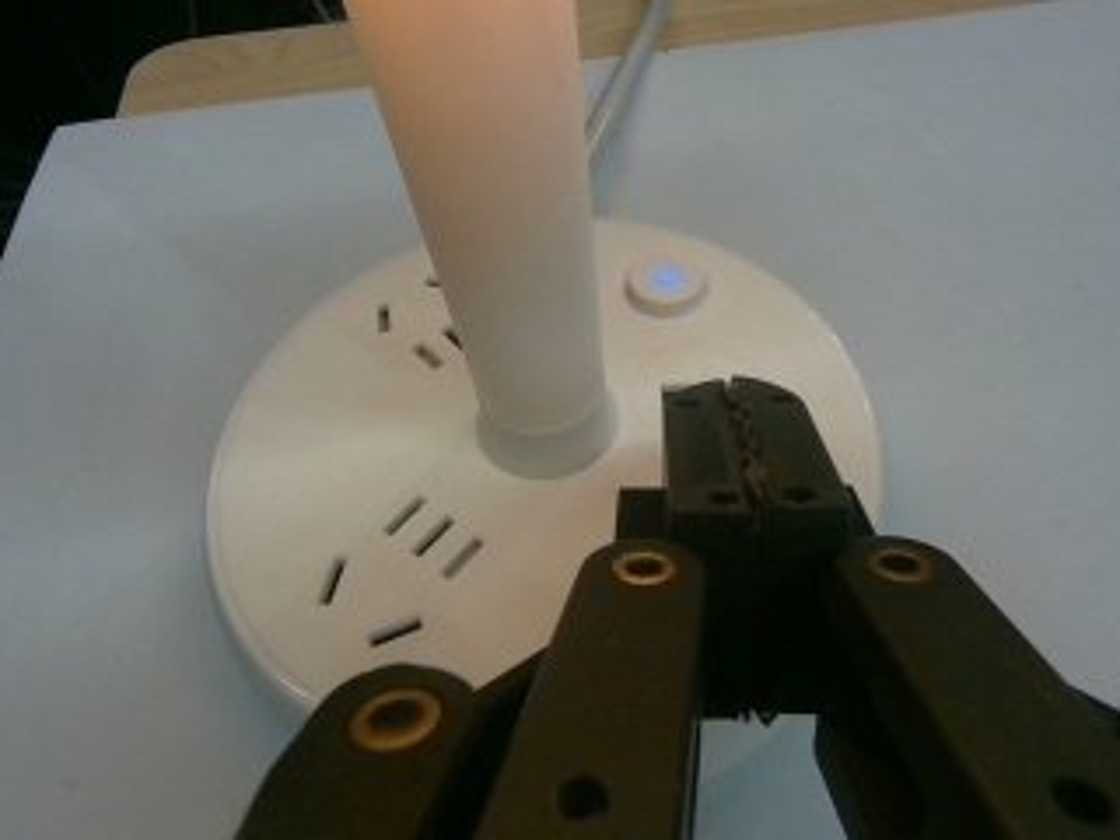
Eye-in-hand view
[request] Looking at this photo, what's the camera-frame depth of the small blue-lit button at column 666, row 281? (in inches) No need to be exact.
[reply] about 6 inches
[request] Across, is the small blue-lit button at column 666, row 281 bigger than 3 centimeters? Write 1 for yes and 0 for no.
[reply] 0
